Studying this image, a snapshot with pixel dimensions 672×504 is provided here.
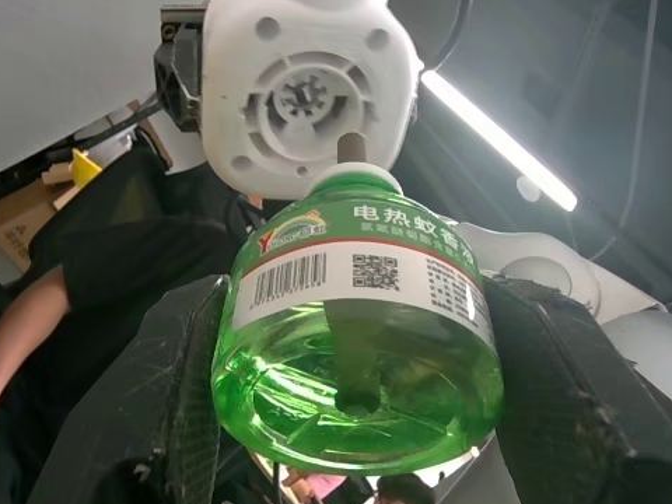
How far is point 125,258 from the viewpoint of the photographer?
2.781 ft

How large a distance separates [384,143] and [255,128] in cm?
3.4

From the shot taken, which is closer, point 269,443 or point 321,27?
point 269,443

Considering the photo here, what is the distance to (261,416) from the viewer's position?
0.275ft

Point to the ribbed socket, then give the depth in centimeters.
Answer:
(307, 105), 13.8 centimeters

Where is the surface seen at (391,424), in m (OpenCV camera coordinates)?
(0.009, 0.027, 0.088)

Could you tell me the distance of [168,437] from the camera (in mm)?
59

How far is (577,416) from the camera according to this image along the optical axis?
2.61 inches

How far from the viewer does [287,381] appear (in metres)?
0.08

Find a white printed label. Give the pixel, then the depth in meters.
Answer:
(353, 276), 0.074 meters

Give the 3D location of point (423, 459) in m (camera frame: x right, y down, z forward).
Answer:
(0.014, 0.034, 0.090)

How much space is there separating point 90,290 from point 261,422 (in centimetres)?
84.7

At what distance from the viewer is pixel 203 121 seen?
136mm

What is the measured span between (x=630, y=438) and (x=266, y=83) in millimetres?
102

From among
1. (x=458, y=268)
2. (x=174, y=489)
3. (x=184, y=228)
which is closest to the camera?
(x=174, y=489)

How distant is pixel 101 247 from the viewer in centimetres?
84.4

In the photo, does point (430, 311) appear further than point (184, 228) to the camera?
No

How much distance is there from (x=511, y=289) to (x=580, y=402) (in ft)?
0.07

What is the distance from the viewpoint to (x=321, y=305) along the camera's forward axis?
0.07m
